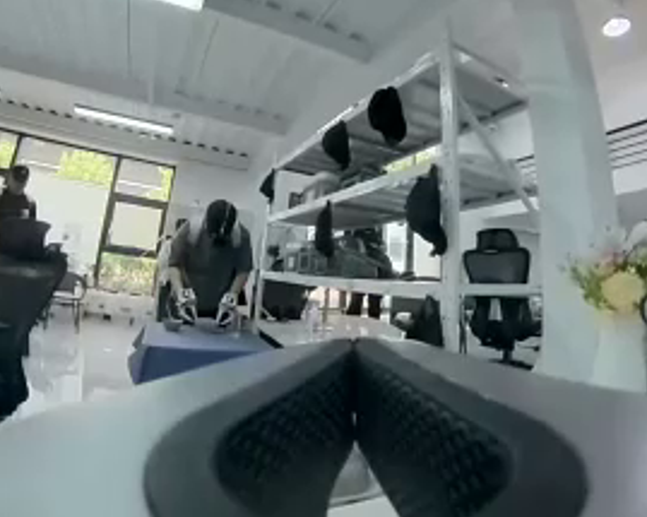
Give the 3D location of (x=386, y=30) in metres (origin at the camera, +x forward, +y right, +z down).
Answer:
(2.416, 0.478, -1.772)

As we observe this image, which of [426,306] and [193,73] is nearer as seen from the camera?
[426,306]

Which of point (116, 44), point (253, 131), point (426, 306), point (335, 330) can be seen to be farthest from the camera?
point (253, 131)

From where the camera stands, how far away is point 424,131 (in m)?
1.868

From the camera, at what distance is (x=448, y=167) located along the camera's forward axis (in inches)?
42.62

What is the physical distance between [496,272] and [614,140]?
19.795ft

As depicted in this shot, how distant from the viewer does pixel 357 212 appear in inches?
84.32

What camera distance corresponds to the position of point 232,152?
525.5 cm

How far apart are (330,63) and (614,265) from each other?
316.5 centimetres

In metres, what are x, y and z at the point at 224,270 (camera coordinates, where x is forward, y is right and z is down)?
(2.328, -0.626, 0.087)

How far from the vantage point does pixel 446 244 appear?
106.8 centimetres

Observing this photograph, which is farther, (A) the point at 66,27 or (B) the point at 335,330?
(A) the point at 66,27

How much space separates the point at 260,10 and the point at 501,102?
1.859 metres

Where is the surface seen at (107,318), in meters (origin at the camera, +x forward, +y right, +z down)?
(5.123, -3.166, 0.994)

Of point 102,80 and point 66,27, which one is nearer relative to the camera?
point 66,27

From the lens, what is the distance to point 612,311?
1.470ft

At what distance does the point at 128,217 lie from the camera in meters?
4.817

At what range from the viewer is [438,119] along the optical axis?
67.10 inches

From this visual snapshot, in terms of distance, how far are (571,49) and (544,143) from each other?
1.439 ft

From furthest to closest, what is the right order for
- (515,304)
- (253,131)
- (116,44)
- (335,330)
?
1. (253,131)
2. (116,44)
3. (515,304)
4. (335,330)

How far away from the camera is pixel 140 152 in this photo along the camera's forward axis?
470.6 cm

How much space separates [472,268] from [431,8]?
1920 mm

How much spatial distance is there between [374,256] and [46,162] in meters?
4.857
